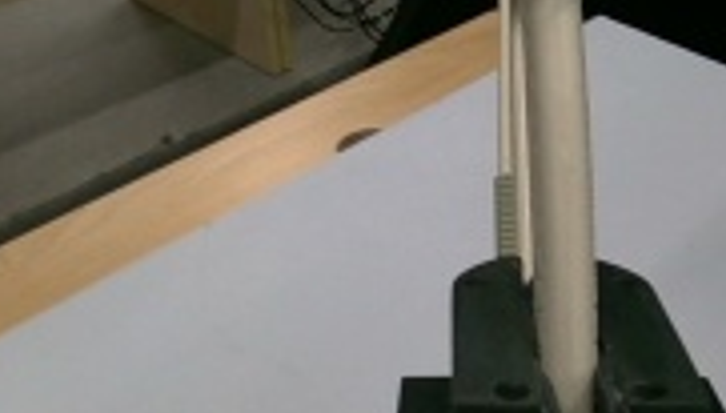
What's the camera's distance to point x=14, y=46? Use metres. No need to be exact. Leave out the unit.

2.1

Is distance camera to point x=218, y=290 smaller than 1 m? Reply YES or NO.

YES

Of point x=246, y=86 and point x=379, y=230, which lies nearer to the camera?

point x=379, y=230

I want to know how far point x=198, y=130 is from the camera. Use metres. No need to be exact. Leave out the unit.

1.8

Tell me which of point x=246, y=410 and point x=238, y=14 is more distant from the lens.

point x=238, y=14

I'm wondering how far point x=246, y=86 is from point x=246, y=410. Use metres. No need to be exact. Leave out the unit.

1.5

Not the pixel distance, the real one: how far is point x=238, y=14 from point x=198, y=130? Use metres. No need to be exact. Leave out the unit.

0.3

